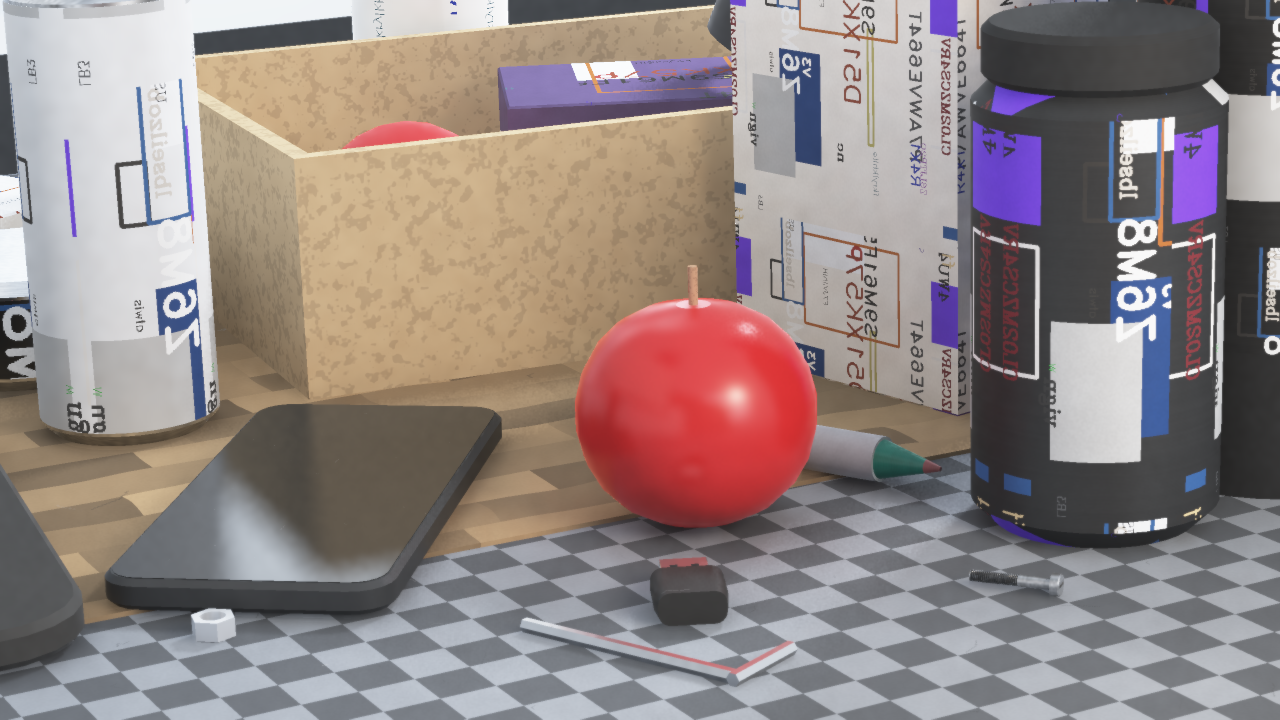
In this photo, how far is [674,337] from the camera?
741mm

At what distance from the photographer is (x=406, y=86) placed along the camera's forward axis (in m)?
1.085

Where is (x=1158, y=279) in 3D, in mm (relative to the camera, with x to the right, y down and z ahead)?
(128, -20, 719)

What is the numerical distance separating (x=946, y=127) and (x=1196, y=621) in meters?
0.196

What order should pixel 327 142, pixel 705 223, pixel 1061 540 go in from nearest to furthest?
1. pixel 1061 540
2. pixel 705 223
3. pixel 327 142

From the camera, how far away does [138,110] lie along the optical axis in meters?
0.823

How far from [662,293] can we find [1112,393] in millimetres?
234

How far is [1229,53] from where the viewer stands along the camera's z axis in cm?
74.8

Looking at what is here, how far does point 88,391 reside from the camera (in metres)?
0.842

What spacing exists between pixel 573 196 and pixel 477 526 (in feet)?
0.557

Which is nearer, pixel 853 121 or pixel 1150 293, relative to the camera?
pixel 1150 293

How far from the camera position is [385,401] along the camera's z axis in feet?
2.907

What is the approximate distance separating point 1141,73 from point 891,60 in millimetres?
147

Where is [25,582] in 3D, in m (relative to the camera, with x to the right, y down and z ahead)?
(-0.149, 0.054, 0.709)

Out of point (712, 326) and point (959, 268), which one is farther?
point (959, 268)

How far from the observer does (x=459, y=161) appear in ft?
2.924

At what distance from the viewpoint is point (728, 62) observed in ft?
3.483

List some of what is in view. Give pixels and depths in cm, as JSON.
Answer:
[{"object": "phone", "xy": [309, 511], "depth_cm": 76.1}, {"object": "bolt", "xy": [1021, 580], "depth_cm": 71.2}]
